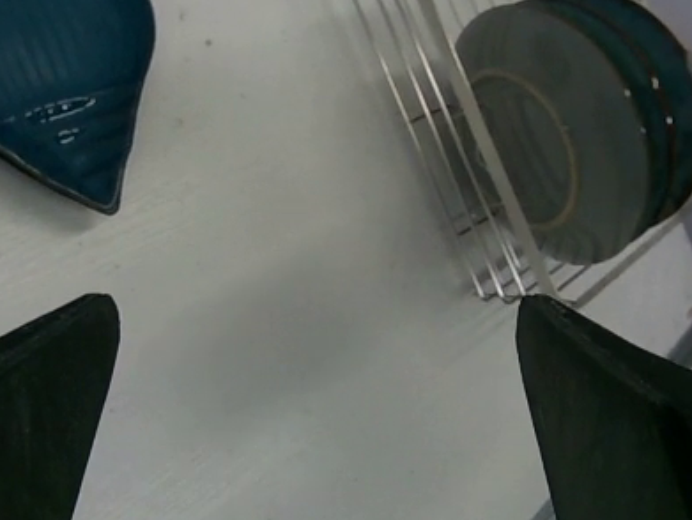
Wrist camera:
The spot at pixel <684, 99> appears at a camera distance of 487 millimetres.
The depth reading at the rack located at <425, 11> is 553 millimetres.
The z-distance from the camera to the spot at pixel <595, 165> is 476 millimetres.
